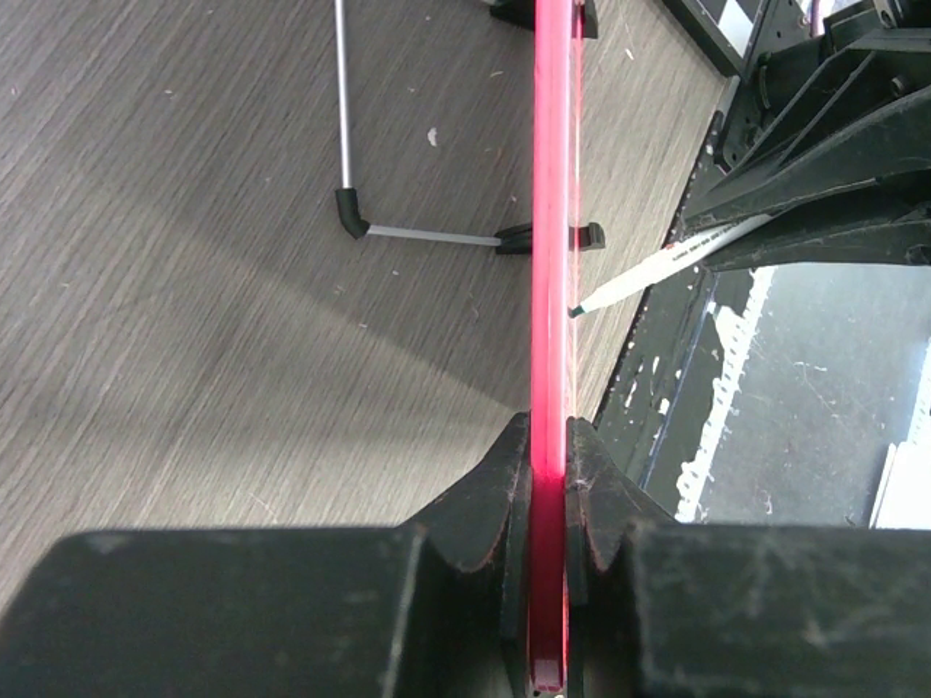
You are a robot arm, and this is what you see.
- Is `depth(the marker located at (682,253)) - depth(the red strip located at (559,29))` negative or positive?
- Positive
- To get rid of the marker located at (682,253) with a single half-width crop, which side should I cut away, right or left?
- Right
